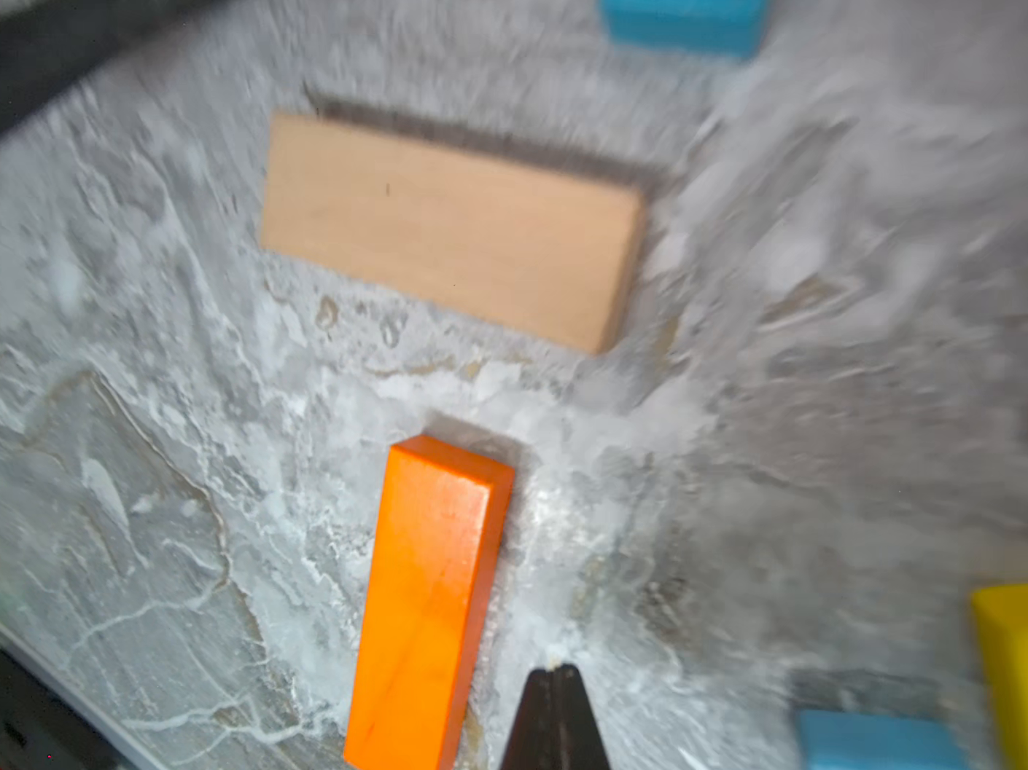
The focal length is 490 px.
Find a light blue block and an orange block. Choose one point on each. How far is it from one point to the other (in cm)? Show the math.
Light blue block: pixel (694, 18), depth ≈ 8.7 cm
Orange block: pixel (446, 495), depth ≈ 11.2 cm
Difference in the image plane ≈ 9.7 cm
Depth difference = 11.2 - 8.7 = 2.5 cm
Straight-line distance = √(difference in the image plane² + depth difference²) = √(9.7² + 2.5²) = 10.0 cm
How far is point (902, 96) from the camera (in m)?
0.088
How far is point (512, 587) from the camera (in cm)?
12.7
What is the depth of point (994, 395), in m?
0.090
